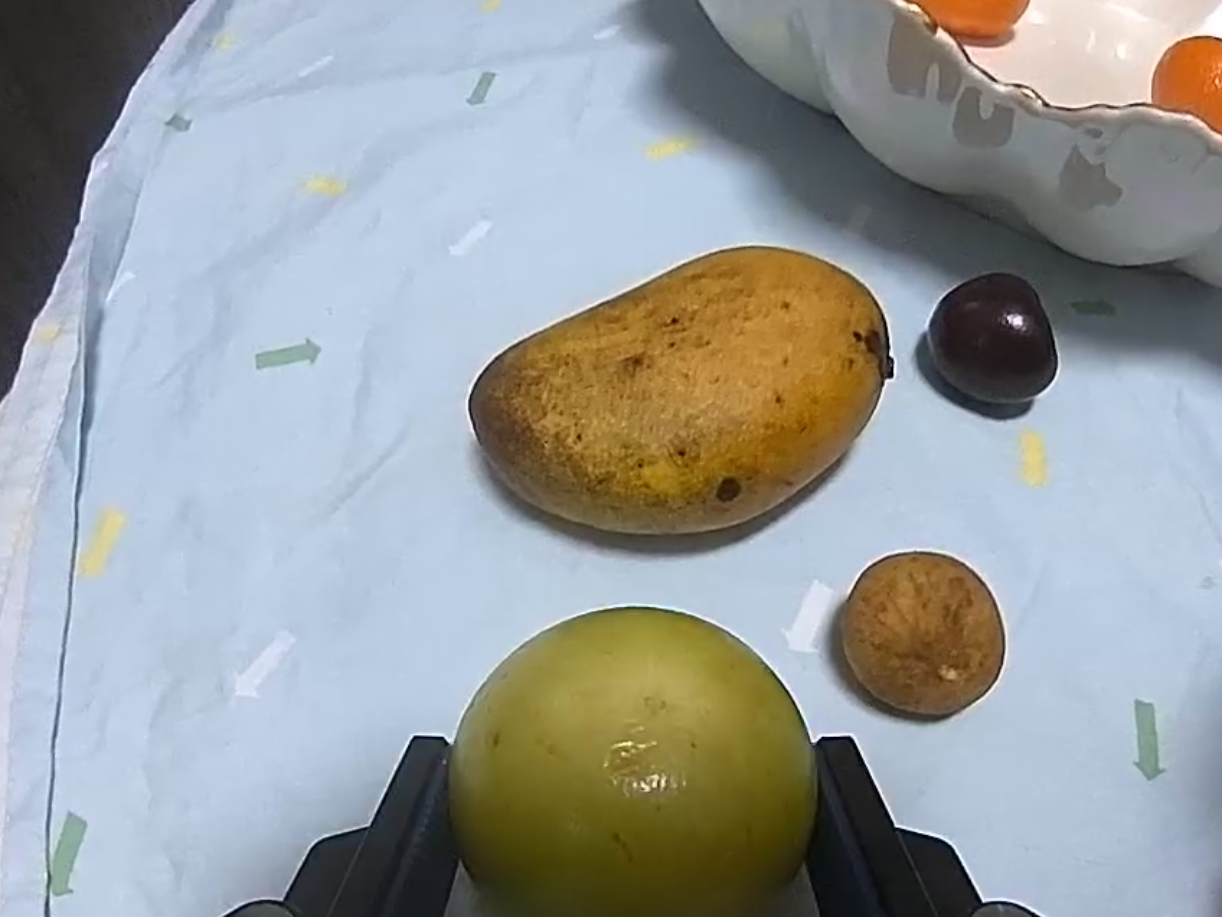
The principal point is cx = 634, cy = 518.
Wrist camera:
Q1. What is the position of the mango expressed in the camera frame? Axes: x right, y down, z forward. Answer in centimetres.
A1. [0.9, -2.3, 13.9]

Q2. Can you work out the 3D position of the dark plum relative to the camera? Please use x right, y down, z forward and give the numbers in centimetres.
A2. [7.3, -3.9, 16.6]

